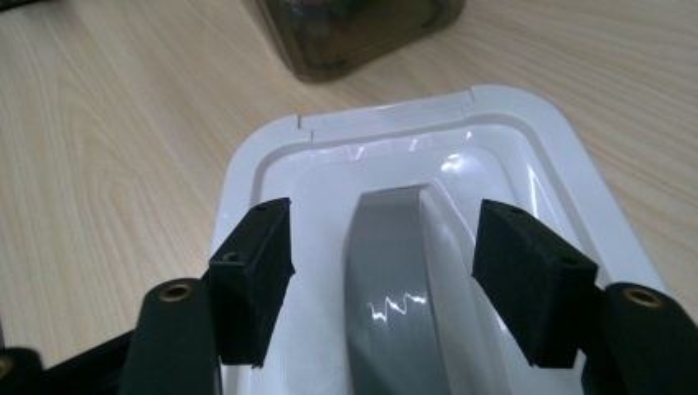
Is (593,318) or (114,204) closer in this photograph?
(593,318)

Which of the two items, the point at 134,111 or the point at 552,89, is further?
the point at 134,111

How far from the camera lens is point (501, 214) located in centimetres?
8.9

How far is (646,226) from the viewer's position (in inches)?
5.76

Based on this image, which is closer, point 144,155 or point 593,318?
point 593,318

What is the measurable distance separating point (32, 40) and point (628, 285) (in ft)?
1.456

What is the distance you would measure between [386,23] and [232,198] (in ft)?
0.431

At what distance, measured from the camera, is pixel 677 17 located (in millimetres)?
208

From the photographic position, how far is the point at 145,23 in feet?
0.983

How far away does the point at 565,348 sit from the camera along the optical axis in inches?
2.83

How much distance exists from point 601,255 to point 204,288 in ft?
0.488

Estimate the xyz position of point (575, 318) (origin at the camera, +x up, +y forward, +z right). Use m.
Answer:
(-0.024, 0.070, 0.044)

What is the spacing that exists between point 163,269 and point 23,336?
0.069 meters

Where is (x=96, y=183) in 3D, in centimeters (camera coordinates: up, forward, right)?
(0.8, 21.0, -14.9)

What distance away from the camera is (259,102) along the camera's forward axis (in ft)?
0.735

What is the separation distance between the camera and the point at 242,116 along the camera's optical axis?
220 millimetres

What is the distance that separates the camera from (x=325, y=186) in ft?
0.599
